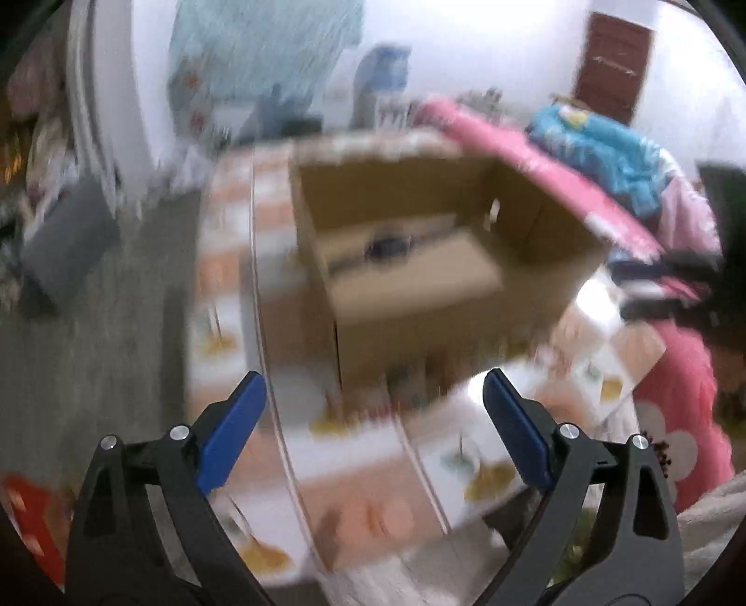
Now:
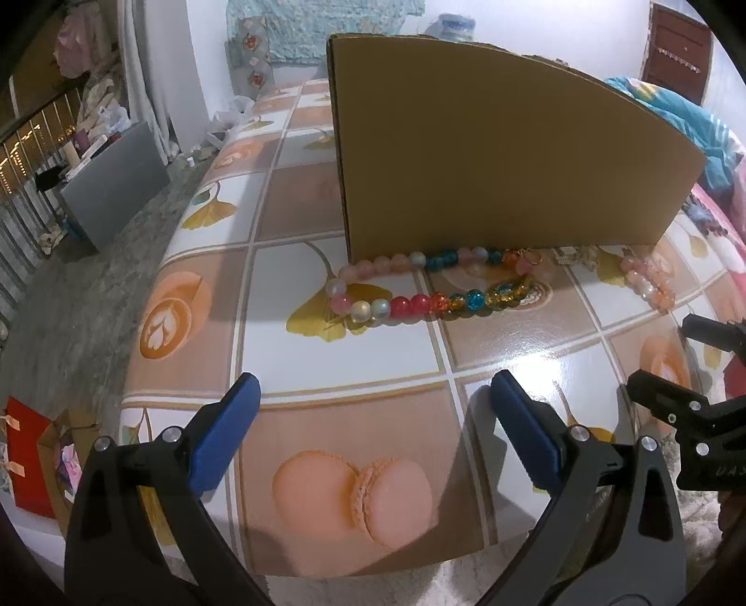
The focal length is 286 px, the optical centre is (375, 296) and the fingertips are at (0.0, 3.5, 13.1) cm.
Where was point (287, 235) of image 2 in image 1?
[289, 362]
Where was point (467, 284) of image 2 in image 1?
[414, 389]
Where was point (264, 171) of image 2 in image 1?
[250, 299]
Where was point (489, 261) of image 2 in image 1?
[427, 371]
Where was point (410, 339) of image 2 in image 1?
[384, 433]
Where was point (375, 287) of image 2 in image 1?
[359, 401]
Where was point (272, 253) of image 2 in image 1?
[283, 379]
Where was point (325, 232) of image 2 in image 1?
[317, 361]
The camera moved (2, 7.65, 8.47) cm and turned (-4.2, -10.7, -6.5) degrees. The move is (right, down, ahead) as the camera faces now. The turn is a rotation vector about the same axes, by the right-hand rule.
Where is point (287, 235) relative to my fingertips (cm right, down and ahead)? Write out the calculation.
Same point in image 1: (289, 362)
Lens distortion: too large to triangulate
Estimated depth ~ 16.9 cm
Right of the camera ~ -5.4 cm
Down from the camera ~ -3.8 cm
From the fingertips = (right, down, depth) - fingertips = (-5.4, -3.8, 16.9) - (0.0, 3.5, 13.1) = (-5.4, -7.3, 3.8) cm
If I closed now, would that point be between the fingertips? no
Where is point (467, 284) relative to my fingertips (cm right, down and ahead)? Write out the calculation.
Same point in image 1: (414, 389)
Lens distortion: too large to triangulate
Estimated depth ~ 14.7 cm
Right of the camera ~ 4.9 cm
Down from the camera ~ -0.7 cm
From the fingertips = (right, down, depth) - fingertips = (4.9, -0.7, 14.7) - (0.0, 3.5, 13.1) = (4.9, -4.2, 1.6) cm
If I closed now, would that point be between the fingertips? no
